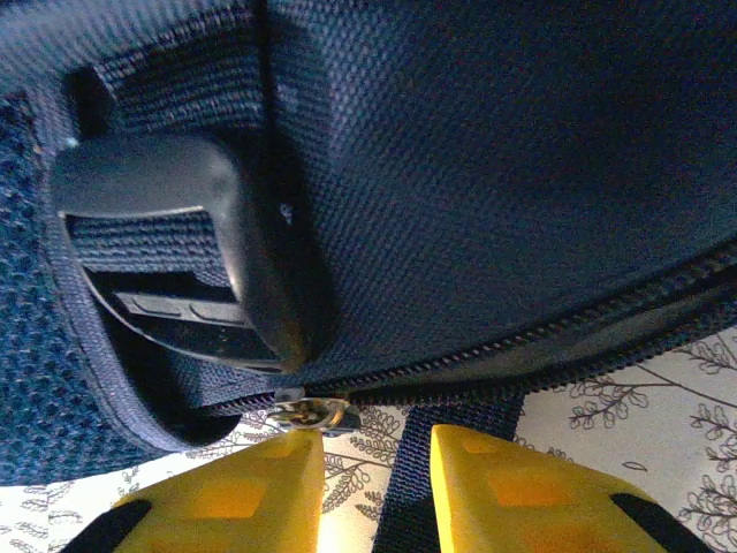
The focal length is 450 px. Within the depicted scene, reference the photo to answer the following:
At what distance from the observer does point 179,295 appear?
0.217 feet

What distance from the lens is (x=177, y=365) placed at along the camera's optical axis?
0.08 m

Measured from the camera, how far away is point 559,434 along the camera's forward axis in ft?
0.35

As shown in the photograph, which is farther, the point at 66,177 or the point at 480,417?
the point at 480,417

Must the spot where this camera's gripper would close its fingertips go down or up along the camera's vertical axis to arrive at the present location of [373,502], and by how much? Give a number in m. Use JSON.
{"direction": "down", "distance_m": 0.020}

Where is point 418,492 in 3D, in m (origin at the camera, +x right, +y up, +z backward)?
(0.011, -0.052, -0.108)

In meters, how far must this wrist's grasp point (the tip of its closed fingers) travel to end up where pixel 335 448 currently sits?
0.03

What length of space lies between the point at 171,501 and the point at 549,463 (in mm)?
58

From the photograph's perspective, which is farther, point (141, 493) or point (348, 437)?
point (348, 437)

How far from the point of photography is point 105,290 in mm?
67

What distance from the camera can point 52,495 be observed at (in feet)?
0.41

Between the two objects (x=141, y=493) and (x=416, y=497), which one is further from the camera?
(x=416, y=497)

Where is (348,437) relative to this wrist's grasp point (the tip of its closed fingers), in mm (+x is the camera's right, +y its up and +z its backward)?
(-7, -6, -22)

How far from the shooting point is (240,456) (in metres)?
0.08

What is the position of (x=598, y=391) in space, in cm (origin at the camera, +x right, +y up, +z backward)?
(5.4, -2.7, -10.7)

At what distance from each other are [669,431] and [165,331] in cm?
10.9

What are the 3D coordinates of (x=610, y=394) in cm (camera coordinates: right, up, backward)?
(5.7, -2.8, -10.6)

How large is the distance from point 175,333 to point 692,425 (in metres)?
0.11

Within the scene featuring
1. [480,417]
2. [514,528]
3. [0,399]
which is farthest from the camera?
[480,417]

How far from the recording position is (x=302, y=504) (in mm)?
69

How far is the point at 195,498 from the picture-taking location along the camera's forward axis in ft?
0.22

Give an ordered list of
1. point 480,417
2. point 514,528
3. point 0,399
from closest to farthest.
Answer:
1. point 514,528
2. point 0,399
3. point 480,417

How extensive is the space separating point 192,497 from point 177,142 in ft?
0.17

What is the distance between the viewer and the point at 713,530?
0.10m

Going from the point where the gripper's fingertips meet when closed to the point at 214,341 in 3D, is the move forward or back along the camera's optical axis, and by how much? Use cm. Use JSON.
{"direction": "back", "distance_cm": 2.4}

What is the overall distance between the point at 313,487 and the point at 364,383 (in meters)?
0.02

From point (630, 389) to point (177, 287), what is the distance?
101mm
